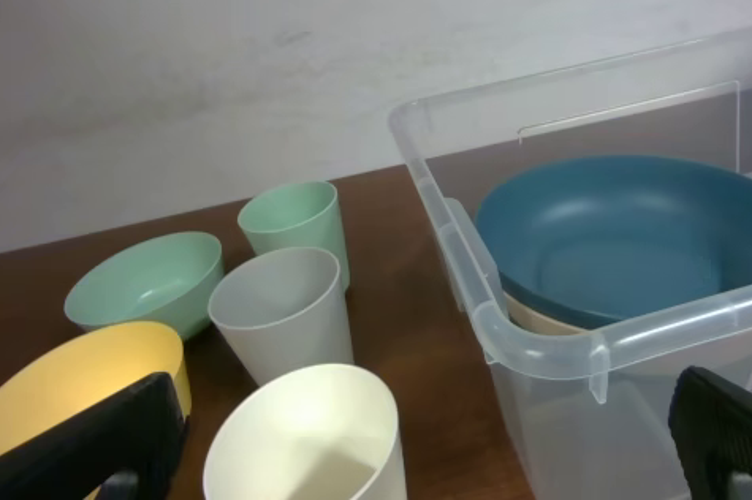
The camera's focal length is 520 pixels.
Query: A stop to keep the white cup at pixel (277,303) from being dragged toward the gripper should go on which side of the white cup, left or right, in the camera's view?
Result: Right
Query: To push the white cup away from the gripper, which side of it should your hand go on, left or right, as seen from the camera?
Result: Right
